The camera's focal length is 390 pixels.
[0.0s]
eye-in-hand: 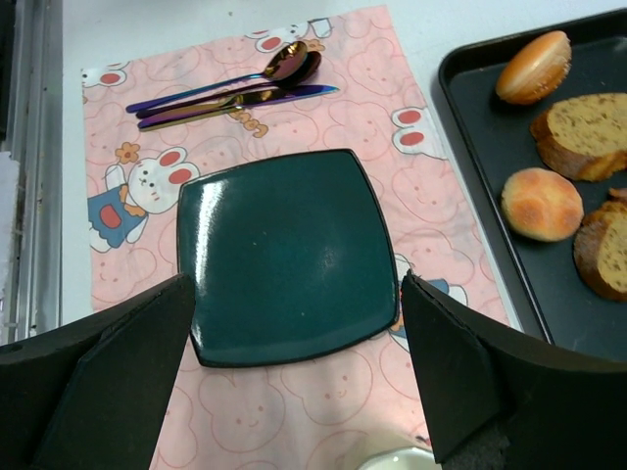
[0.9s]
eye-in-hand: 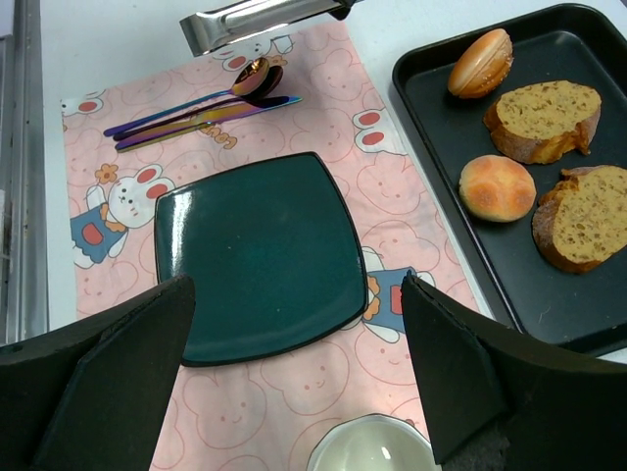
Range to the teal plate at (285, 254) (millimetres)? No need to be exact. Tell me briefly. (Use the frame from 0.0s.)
It's about 339 mm away.
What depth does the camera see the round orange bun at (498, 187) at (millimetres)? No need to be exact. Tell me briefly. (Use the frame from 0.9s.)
336 mm from the camera.
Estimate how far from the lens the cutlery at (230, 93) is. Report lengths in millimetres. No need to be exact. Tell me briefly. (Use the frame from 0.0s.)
Depth: 416 mm.
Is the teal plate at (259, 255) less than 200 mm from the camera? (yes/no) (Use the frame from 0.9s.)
no
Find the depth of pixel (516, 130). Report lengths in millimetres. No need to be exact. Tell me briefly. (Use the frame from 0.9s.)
369 mm from the camera.
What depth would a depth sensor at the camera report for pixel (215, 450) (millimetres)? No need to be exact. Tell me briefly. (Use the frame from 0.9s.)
Depth: 315 mm.
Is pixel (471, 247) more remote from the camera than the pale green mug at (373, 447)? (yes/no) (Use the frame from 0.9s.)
yes
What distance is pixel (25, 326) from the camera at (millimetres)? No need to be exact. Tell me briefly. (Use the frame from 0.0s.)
Looks like 356 mm.
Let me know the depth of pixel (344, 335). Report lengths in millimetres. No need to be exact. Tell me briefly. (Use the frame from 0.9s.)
Depth: 338 mm.
